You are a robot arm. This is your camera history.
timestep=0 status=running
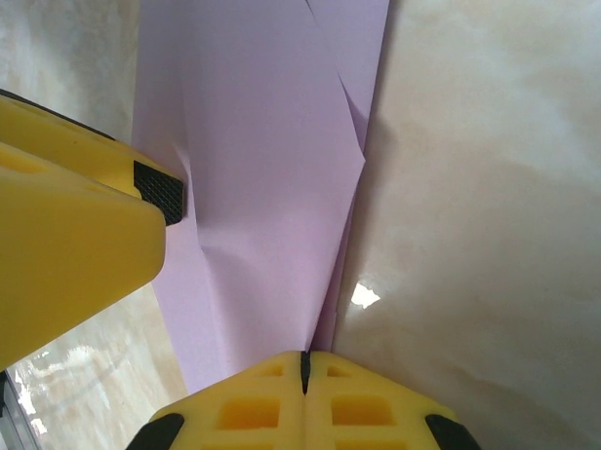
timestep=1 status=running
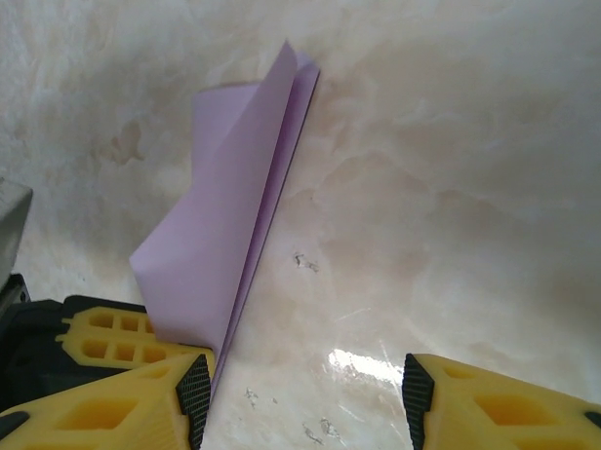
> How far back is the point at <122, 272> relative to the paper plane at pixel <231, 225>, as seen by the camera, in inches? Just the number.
4.5
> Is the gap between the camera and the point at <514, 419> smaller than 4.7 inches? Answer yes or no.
yes
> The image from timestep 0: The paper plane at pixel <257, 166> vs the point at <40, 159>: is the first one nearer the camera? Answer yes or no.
no
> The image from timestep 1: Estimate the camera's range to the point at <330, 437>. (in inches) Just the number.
6.3
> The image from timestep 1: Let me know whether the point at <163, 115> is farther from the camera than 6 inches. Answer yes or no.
yes
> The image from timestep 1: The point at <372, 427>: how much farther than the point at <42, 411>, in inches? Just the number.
3.2
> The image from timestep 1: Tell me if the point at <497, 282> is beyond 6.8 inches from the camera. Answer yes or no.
no
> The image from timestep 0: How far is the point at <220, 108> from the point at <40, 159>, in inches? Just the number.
1.9
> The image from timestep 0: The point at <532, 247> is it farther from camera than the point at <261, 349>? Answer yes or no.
no
